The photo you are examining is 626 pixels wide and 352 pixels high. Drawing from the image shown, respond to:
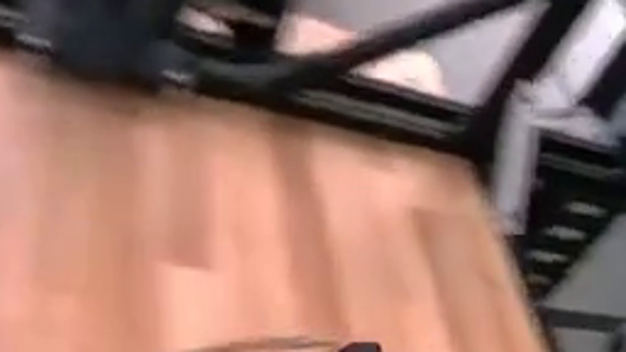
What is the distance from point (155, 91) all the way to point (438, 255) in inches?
11.18

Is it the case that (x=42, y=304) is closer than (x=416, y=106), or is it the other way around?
(x=42, y=304)

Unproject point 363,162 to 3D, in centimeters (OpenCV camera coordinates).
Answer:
(5.1, -1.3, 78.3)

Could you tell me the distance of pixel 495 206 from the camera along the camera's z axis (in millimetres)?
798

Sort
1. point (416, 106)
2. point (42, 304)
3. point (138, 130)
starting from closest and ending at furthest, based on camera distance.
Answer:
point (42, 304) < point (138, 130) < point (416, 106)

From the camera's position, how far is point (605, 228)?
3.168ft

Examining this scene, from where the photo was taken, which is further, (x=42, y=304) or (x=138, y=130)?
(x=138, y=130)

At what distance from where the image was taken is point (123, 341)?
535 millimetres

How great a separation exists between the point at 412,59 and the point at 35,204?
0.427 meters

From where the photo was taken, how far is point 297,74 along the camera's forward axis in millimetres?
782

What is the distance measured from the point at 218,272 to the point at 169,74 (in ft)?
0.684

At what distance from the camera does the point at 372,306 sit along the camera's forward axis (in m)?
0.638

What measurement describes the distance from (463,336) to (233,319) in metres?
0.194

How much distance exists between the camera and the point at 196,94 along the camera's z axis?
76.2cm

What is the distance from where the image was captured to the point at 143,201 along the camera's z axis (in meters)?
0.636

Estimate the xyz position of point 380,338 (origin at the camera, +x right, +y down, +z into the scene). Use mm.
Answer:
(53, 126, 613)

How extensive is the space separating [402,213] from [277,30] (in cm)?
26.4

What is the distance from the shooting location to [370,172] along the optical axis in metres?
0.775

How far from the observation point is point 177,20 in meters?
0.543

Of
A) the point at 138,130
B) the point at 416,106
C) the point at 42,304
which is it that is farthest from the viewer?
the point at 416,106

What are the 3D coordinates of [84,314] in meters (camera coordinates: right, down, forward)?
(-0.140, 0.089, 0.541)

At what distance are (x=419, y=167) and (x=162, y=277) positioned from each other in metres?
0.322
